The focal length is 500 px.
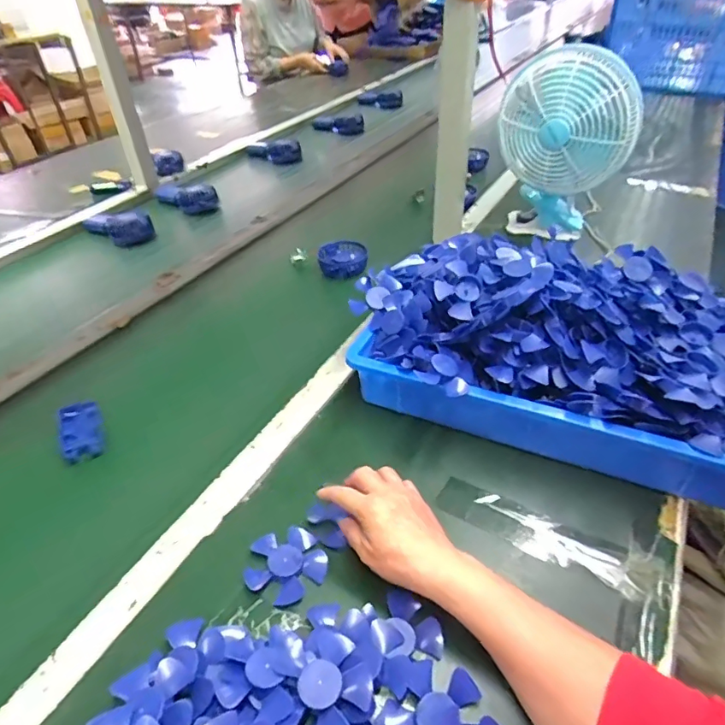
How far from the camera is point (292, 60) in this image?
2.008 metres

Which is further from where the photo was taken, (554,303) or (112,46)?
(112,46)

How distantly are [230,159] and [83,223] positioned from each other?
1.522ft

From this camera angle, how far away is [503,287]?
574 mm

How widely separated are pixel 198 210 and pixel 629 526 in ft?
3.301

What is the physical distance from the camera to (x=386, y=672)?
381mm

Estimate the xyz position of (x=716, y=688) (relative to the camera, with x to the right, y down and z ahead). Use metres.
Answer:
(0.437, 0.402, 0.623)

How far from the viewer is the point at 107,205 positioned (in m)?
1.124

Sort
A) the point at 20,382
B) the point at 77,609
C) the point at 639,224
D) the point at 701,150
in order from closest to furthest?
the point at 77,609, the point at 20,382, the point at 639,224, the point at 701,150

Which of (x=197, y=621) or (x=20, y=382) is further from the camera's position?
(x=20, y=382)

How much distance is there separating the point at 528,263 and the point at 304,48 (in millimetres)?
1915

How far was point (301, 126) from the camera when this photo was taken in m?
1.502

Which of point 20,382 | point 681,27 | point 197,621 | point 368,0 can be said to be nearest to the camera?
point 197,621

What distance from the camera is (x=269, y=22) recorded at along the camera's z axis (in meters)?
1.917

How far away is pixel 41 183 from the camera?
1264 mm

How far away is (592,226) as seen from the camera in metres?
0.909

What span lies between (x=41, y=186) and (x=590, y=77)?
1255mm

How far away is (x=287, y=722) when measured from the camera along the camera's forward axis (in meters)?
0.349

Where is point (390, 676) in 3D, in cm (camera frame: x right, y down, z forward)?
(2.1, 23.6, 37.9)

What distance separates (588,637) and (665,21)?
181.1cm

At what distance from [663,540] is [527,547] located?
4.99 inches

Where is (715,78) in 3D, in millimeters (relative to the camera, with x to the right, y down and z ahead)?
(956, -770, 1368)
